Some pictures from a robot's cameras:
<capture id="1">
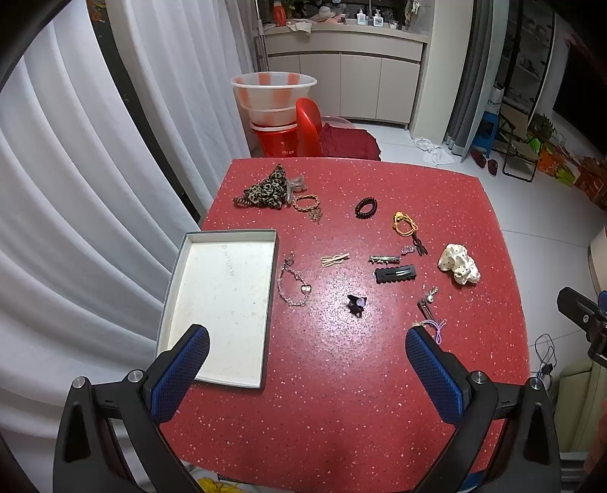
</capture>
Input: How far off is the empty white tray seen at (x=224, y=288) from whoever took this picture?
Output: 0.429m
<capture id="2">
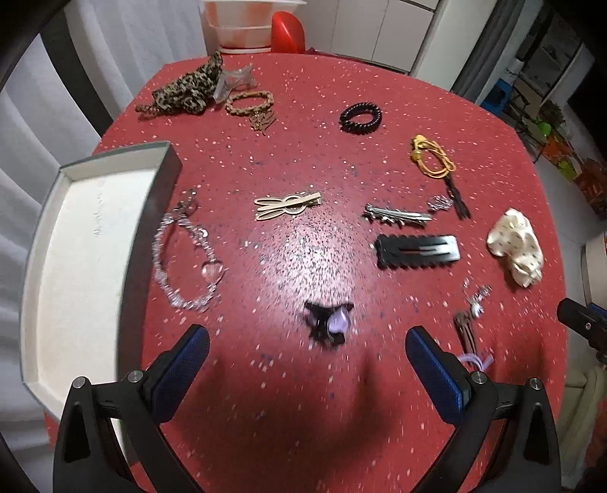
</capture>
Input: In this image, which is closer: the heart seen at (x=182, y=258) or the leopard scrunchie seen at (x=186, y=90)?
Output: the heart
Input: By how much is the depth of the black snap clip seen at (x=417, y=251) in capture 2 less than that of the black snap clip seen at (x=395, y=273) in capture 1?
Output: 0.235m
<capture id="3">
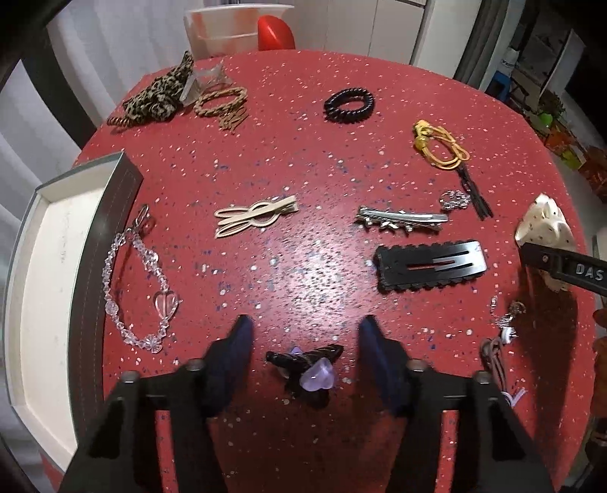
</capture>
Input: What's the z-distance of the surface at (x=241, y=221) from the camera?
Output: 0.147m
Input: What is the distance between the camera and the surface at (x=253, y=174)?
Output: 0.162m
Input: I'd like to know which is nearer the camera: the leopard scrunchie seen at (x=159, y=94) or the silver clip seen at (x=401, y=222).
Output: the silver clip
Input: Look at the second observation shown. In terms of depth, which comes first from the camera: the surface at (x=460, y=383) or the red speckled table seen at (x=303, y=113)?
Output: the surface at (x=460, y=383)
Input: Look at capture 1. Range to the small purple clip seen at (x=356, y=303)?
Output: 0.385m
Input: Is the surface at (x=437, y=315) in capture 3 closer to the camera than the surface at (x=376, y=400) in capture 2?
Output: yes
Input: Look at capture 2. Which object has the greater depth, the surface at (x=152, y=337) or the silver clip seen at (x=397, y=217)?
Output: the silver clip seen at (x=397, y=217)
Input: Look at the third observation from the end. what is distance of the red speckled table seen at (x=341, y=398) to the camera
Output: 0.325m
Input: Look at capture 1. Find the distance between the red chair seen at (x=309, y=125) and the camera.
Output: 0.823m
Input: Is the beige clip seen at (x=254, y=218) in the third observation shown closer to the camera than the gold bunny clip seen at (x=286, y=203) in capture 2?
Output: yes
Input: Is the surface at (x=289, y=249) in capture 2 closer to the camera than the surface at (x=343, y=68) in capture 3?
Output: yes
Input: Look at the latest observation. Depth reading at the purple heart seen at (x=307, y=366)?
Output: 0.097m
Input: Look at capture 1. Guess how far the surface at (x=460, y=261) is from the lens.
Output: 0.380m
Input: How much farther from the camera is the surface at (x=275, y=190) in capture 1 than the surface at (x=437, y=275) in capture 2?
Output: 0.326m
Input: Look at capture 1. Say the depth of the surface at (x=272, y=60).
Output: 1.209m
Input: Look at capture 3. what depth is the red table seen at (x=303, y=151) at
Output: 0.170m
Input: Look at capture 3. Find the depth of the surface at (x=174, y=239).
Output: 0.143m
